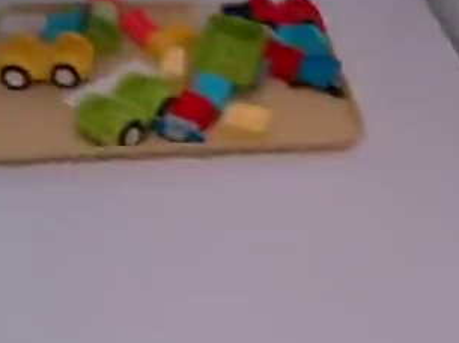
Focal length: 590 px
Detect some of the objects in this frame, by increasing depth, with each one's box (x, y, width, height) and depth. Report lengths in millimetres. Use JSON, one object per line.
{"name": "green toy car", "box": [75, 74, 103, 72], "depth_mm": 527}
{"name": "red toy block", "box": [169, 89, 51, 42], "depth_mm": 547}
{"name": "yellow toy block", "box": [220, 102, 52, 35], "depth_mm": 553}
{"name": "blue toy block", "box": [193, 72, 40, 38], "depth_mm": 570}
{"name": "yellow toy block", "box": [160, 47, 27, 31], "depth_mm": 581}
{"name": "green toy block", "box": [191, 14, 75, 75], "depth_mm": 596}
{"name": "blue toy block", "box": [298, 56, 42, 34], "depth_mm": 610}
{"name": "red toy block", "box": [265, 38, 39, 45], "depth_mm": 617}
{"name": "blue toy block", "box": [41, 6, 46, 36], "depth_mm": 629}
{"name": "green toy block", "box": [84, 15, 39, 41], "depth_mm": 632}
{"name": "yellow toy block", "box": [146, 23, 51, 36], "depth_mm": 640}
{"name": "blue toy block", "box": [277, 24, 57, 33], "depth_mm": 652}
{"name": "red toy block", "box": [119, 9, 39, 39], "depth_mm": 664}

